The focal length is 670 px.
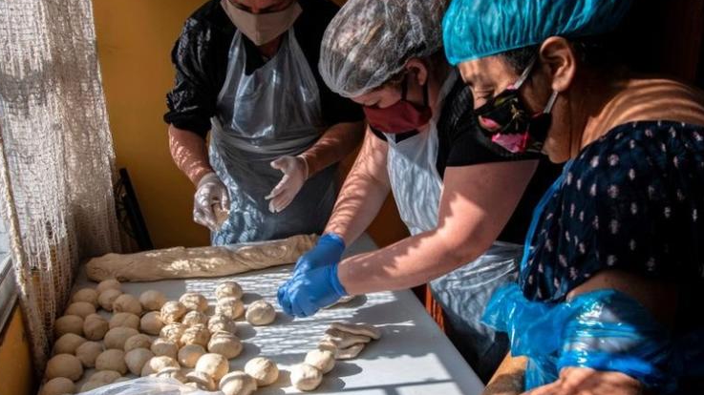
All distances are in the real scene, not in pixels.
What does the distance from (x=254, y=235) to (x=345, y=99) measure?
0.58 m

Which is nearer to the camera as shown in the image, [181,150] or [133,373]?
[133,373]

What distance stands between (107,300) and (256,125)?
0.73 m

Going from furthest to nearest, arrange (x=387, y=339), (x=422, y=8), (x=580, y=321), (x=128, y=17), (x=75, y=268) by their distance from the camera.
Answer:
(x=128, y=17), (x=75, y=268), (x=387, y=339), (x=422, y=8), (x=580, y=321)

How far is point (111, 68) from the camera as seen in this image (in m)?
2.81

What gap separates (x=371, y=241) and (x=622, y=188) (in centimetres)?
145

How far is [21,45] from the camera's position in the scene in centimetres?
155

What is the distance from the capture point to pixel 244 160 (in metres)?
2.28

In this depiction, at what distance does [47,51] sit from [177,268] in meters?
0.70

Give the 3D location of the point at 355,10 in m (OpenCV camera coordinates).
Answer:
(0.01, -0.40, 1.41)

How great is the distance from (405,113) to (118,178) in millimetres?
1845

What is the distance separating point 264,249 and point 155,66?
1233 millimetres

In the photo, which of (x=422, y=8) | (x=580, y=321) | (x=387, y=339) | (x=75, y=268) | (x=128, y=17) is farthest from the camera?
(x=128, y=17)

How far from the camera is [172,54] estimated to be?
6.82 feet

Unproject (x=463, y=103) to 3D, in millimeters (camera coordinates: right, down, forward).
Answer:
(229, -193, 1364)

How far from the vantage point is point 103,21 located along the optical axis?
2744 mm

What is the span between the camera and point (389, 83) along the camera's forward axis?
1.39 meters

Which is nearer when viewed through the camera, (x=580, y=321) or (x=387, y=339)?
(x=580, y=321)

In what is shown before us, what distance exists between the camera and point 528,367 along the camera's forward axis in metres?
1.14

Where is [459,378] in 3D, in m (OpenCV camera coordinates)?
(0.23, 0.39, 1.44)

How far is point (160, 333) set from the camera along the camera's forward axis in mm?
1662

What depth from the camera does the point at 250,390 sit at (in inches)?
55.1

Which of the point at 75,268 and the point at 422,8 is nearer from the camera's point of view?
the point at 422,8
